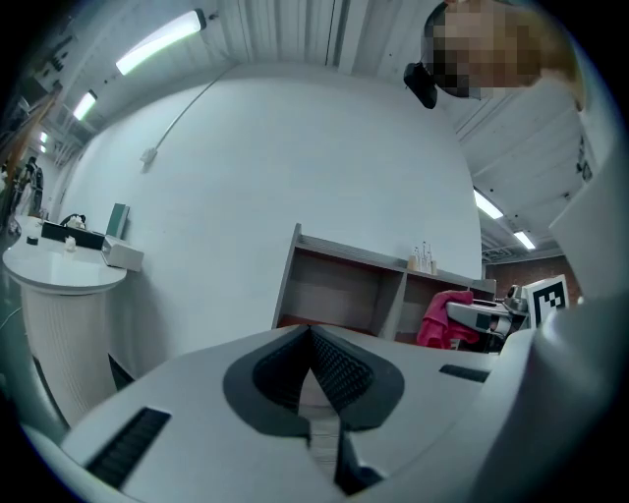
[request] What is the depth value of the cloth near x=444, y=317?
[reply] It's 0.163 m away.
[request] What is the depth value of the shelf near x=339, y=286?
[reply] It's 0.472 m away.
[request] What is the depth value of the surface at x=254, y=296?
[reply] It's 0.452 m away.
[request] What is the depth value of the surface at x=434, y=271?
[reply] It's 0.430 m away.
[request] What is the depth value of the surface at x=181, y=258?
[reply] It's 0.448 m away.
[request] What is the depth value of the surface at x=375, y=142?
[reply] It's 0.601 m away.
